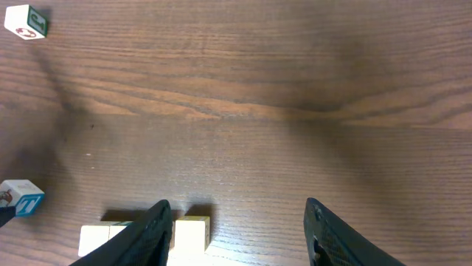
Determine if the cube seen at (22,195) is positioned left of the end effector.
Yes
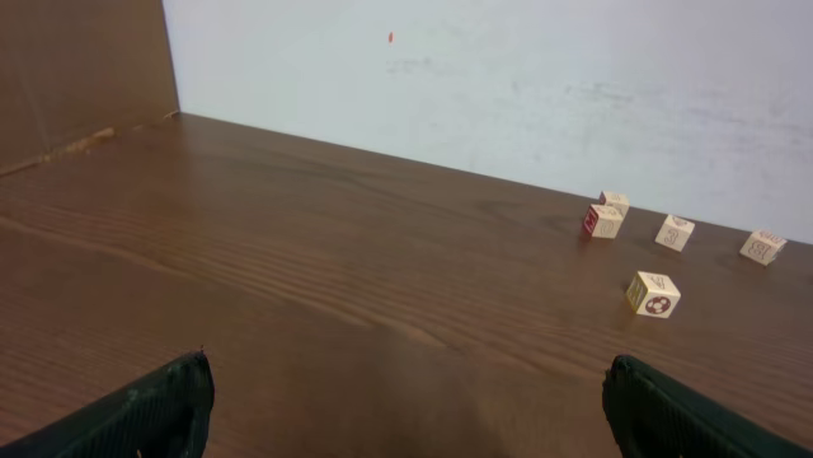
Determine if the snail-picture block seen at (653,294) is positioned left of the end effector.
No
